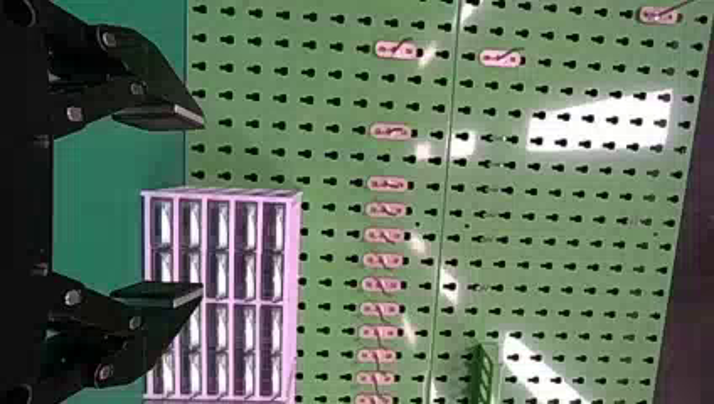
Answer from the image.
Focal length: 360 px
| point x=379, y=345 camera depth | 29.2in |
| point x=312, y=191 distance from lens | 27.5in |
| point x=245, y=54 depth from viewpoint | 26.1in |
| depth reading for point x=111, y=248 | 18.6in |
| point x=245, y=54 ↔ point x=111, y=248 distance | 15.7in |
| distance camera to point x=581, y=110 | 27.8in |
| estimated depth of point x=361, y=157 | 28.1in |
